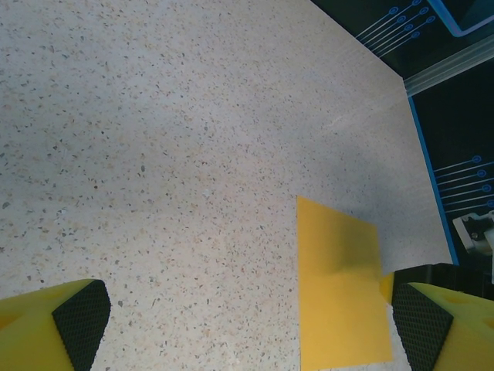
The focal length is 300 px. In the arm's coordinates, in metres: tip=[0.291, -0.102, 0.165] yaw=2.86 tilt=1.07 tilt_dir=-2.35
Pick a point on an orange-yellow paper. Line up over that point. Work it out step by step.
Orange-yellow paper: at (343, 322)
Spot straight below the gripper: (100, 304)
Error right in the picture ≈ 0.284 m
Error up in the picture ≈ -0.013 m
Picture right, in the arm's axes = (cos(yaw), sin(yaw)) = (cos(2.86), sin(2.86)) = (-0.961, 0.278)
Picture up, in the arm's axes = (-sin(yaw), cos(yaw)) = (-0.278, -0.961)
Move = error right · picture right + error up · picture up = 0.284 · (-0.961, 0.278) + (-0.013) · (-0.278, -0.961) = (-0.269, 0.091) m
Goal = tip + move = (0.291, -0.102) + (-0.269, 0.091) = (0.022, -0.011) m
Length of the move = √((-0.269)² + 0.091²) = 0.284 m
Lined up before the move (within 0.02 m)? 0.284 ≥ 0.02, so no
